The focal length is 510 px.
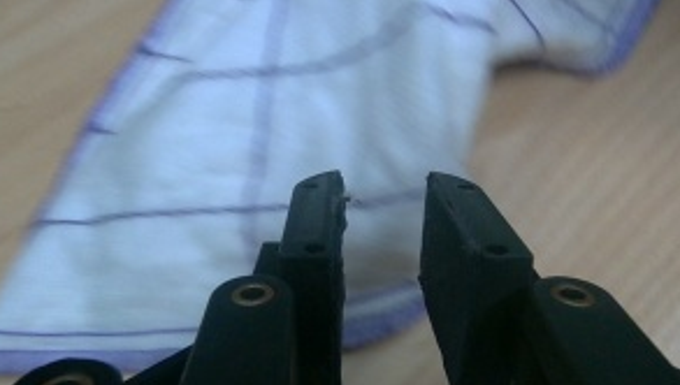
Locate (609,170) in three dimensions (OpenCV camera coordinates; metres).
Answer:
(0.090, -0.007, 0.169)

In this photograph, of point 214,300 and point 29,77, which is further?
point 29,77

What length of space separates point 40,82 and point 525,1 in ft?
0.690

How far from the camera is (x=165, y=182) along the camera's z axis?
7.06 inches

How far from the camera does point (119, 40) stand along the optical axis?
0.233m

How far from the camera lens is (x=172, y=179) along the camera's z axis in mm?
179

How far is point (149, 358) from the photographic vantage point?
0.146 metres

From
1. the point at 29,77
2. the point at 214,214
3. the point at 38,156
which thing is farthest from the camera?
the point at 29,77

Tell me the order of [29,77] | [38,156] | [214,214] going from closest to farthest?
1. [214,214]
2. [38,156]
3. [29,77]

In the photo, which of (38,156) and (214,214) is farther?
(38,156)

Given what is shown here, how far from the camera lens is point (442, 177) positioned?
103 mm

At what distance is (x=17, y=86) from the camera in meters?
0.224

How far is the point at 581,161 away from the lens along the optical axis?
0.172 meters

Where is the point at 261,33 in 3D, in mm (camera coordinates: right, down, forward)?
(-34, -68, 216)

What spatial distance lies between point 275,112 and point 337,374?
5.03 inches

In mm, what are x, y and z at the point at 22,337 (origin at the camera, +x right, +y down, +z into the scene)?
(-102, 47, 159)

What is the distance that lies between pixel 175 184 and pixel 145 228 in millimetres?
18

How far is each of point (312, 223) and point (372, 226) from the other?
0.077 m

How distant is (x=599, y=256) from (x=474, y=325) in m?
0.096

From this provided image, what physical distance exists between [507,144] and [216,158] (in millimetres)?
104

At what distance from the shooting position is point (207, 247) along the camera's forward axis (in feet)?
0.551

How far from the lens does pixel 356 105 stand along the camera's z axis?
0.183 metres

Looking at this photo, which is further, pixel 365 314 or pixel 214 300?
pixel 365 314
